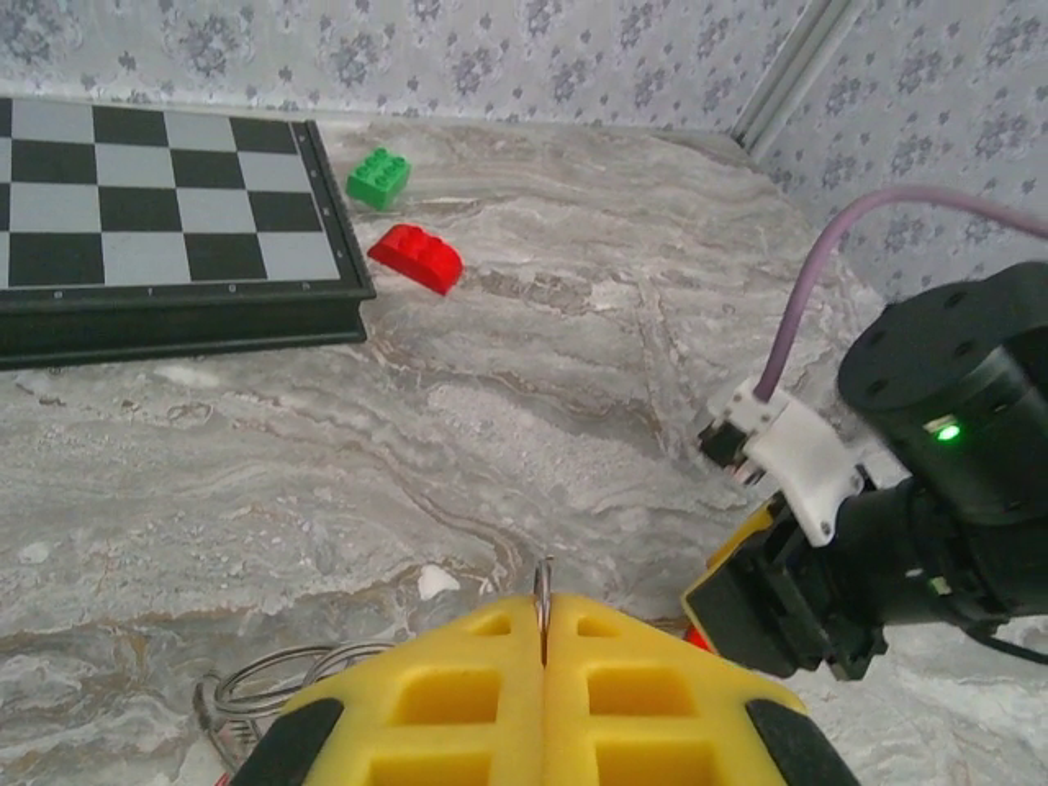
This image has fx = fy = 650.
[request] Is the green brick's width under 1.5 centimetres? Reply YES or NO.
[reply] NO.
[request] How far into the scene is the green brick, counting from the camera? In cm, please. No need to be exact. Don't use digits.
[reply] Forty-nine centimetres.
